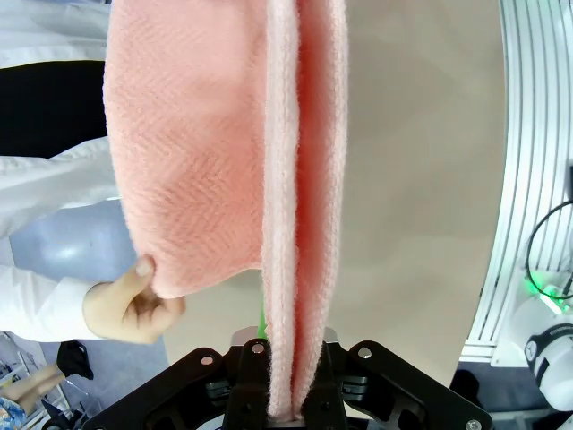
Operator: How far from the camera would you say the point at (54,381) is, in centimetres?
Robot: 196.6 cm
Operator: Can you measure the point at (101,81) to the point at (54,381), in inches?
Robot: 107.5 in
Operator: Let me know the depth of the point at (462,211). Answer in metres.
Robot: 0.420 m
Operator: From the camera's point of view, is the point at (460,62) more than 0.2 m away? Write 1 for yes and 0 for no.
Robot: 1
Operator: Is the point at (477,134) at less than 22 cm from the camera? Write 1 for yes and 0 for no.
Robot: 0
